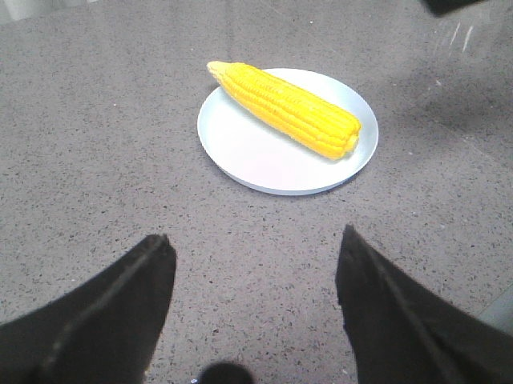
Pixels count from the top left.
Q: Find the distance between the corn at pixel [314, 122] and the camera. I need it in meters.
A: The corn at pixel [314, 122] sits about 0.364m away.
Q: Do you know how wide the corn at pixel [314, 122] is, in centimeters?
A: Best guess: 4.5cm.
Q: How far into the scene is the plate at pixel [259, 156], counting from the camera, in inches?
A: The plate at pixel [259, 156] sits about 15.3in away.
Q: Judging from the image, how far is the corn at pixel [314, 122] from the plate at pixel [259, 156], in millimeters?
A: 64mm or so.
